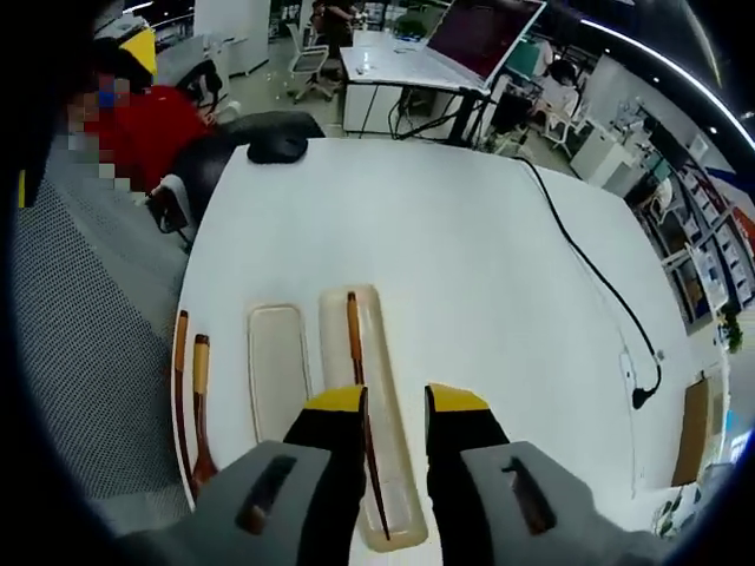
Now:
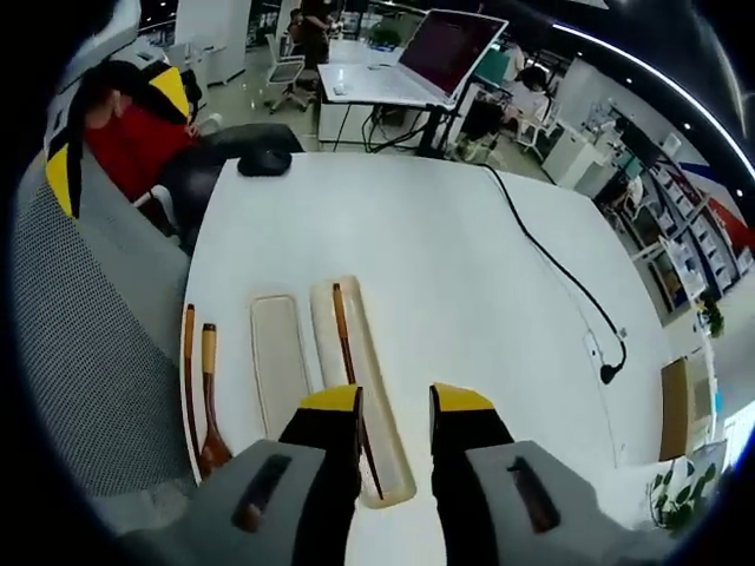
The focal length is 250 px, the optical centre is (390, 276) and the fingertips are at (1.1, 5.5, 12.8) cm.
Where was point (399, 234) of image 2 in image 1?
[427, 232]
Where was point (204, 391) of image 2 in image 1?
[195, 412]
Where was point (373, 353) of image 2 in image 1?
[390, 377]
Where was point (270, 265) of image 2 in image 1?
[275, 268]
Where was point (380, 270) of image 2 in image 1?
[401, 273]
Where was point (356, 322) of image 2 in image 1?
[372, 339]
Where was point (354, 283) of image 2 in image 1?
[372, 293]
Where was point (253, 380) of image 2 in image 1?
[248, 407]
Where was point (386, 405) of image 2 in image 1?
[400, 432]
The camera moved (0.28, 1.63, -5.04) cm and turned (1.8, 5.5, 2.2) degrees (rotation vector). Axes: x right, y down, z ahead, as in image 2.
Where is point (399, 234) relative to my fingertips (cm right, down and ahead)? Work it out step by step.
Same point in image 1: (427, 232)
Lens distortion: small
Without the rotation = (427, 232) rotated by (-1.8, -5.5, -2.2) degrees = (401, 240)
Shift in y = 240 − 234 = 6 px, too small to triangulate
Depth by eye ≈ 35.2 cm
Right of the camera = (x − centre x) × depth ÷ focal length = (399 − 390) × 35.2 ÷ 250 = 1.3 cm
Down from the camera = (y − centre y) × depth ÷ focal length = (234 − 276) × 35.2 ÷ 250 = -5.9 cm
Offset = (right, down, depth) − fingertips = (1.3, -5.9, 35.2) − (1.1, 5.5, 12.8) = (0.2, -11.4, 22.4) cm
Would the fingertips close on that exact spot? no
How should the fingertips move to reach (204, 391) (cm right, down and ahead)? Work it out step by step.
Same point in image 1: (195, 412)
Lens distortion: too large to triangulate
Depth by eye ≈ 17.6 cm
Right of the camera ≈ -18.4 cm
Down from the camera ≈ 11.4 cm
Offset = (right, down, depth) − fingertips = (-18.4, 11.4, 17.6) − (1.1, 5.5, 12.8) = (-19.5, 5.9, 4.8) cm
Would the fingertips close on that exact spot? no
